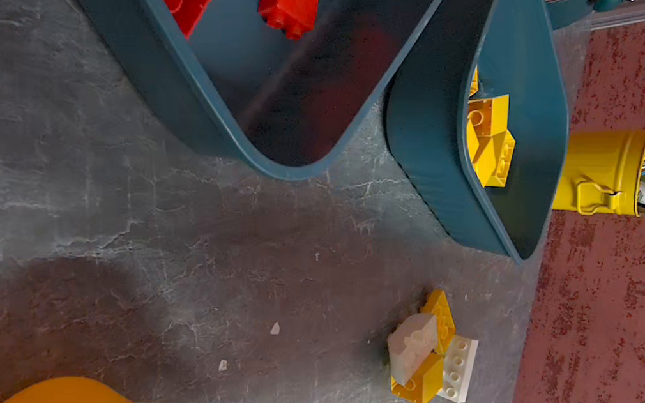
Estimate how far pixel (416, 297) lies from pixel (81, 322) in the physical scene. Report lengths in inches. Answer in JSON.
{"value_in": 13.3}
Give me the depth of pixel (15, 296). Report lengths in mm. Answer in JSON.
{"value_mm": 153}
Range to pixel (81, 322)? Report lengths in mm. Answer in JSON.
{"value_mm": 177}
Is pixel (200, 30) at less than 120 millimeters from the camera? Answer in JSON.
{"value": false}
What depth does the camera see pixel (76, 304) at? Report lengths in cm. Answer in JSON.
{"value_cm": 17.5}
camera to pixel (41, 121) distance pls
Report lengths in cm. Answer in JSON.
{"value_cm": 16.0}
